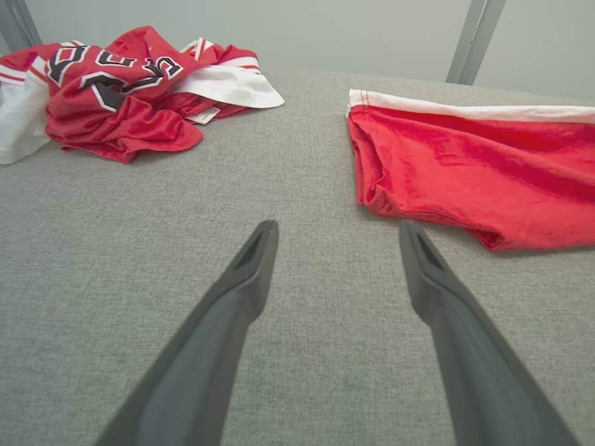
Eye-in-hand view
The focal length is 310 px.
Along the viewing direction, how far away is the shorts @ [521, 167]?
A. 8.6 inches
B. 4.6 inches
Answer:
A
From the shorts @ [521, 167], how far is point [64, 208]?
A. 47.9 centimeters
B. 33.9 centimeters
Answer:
B
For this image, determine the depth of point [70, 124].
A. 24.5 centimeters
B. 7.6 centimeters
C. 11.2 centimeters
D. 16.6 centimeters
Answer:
A
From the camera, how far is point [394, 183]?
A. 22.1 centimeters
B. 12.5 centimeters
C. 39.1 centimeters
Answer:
A
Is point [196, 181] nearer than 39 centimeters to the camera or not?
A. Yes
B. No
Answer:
A
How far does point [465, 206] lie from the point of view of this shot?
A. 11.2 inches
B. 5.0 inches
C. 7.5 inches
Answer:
C
